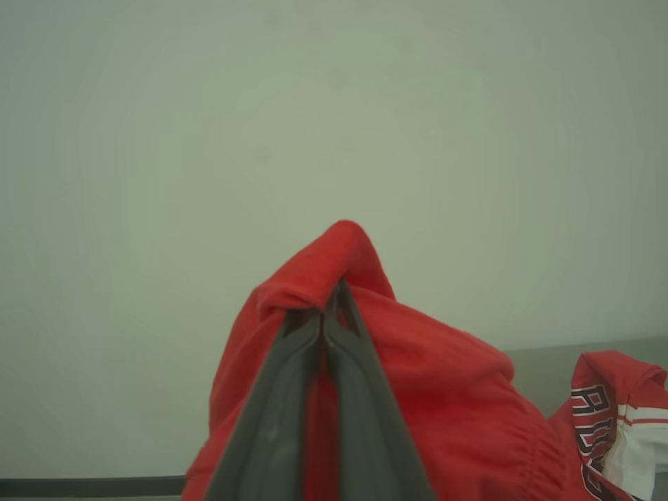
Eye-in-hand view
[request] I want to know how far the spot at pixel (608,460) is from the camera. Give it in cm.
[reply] 24.7 cm.
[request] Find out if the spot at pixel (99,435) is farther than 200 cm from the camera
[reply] No.
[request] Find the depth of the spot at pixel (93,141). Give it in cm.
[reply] 52.9 cm.
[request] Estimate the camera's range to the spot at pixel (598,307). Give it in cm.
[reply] 58.1 cm.
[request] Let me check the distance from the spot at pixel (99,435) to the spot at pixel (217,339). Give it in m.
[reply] 0.345 m.
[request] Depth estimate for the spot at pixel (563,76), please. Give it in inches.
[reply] 19.1 in.
